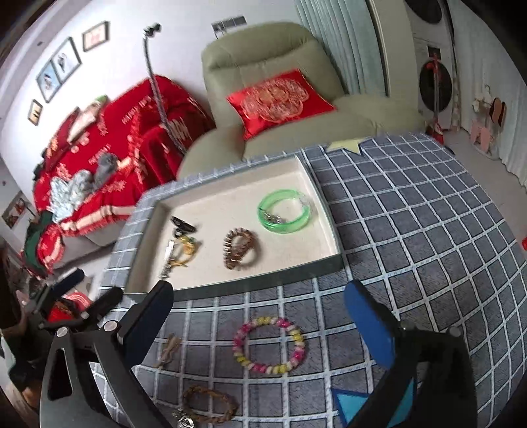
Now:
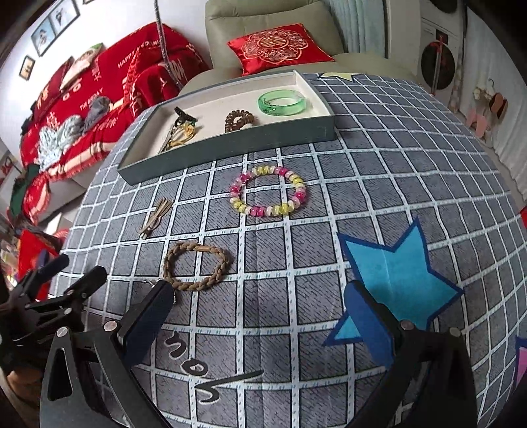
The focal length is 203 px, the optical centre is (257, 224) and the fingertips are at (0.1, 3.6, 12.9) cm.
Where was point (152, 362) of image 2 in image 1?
out of view
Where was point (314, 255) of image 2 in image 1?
[307, 407]
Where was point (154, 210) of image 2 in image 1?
[166, 342]
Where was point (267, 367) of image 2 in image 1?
out of view
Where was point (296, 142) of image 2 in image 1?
[299, 279]
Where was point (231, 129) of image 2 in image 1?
[231, 262]
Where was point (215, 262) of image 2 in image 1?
[225, 406]
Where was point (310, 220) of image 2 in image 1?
[306, 377]
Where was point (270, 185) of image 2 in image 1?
[271, 338]
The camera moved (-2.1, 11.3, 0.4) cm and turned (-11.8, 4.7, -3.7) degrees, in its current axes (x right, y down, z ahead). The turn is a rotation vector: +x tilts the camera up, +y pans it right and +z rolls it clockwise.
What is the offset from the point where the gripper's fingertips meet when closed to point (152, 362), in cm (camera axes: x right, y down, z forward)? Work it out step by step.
Match in image 1: out of view, so can't triangulate
Depth by eye: about 12.6 cm
Right of the camera: about -9.0 cm
Down from the camera: about 11.8 cm
From the fingertips = (right, down, depth) - fingertips = (-9.0, 11.8, 12.6) - (0.1, 3.6, 12.9) = (-9.1, 8.2, -0.3) cm
Would the fingertips close on that exact spot? no
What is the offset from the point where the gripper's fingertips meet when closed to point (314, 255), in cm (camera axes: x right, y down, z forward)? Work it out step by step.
Match in image 1: (307, 407)
Lens distortion: too large to triangulate
Depth by eye: about 15.2 cm
Right of the camera: about 4.4 cm
Down from the camera: about 2.4 cm
From the fingertips = (right, down, depth) - fingertips = (4.4, 2.4, 15.2) - (0.1, 3.6, 12.9) = (4.3, -1.2, 2.3) cm
Would the fingertips close on that exact spot? no
